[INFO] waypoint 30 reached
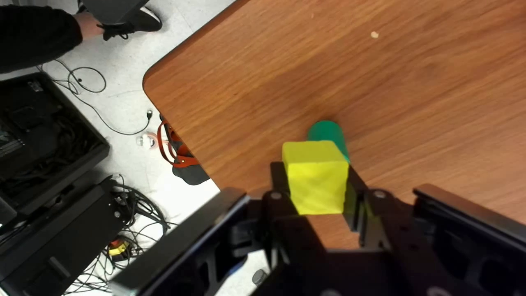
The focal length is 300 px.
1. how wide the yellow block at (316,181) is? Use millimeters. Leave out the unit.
31
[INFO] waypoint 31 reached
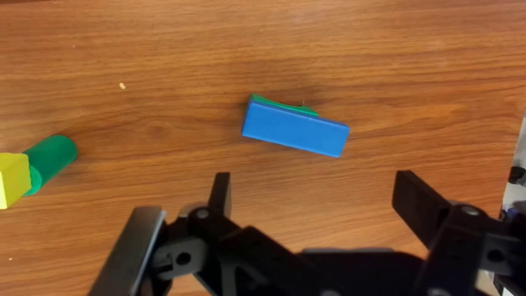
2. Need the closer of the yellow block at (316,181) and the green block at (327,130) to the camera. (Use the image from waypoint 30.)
yellow block
